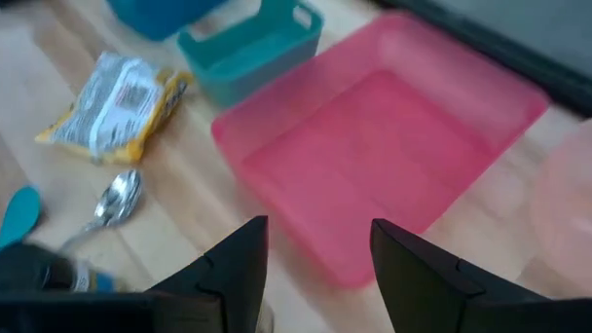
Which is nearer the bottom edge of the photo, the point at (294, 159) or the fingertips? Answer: the fingertips
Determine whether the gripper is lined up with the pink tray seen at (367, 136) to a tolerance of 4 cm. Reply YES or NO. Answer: NO
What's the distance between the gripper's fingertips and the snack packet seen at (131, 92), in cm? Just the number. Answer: 30.4
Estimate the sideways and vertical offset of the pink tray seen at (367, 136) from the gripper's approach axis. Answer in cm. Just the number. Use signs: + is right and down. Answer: [7.1, 2.5]
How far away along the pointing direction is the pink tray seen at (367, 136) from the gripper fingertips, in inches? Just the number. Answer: 9.6
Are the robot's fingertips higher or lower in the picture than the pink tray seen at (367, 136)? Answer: lower
